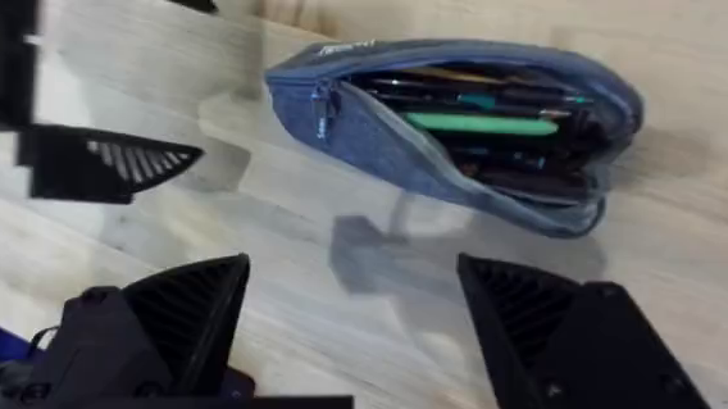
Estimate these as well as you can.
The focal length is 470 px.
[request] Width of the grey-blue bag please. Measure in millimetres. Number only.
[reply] 92
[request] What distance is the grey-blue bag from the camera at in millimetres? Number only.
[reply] 290
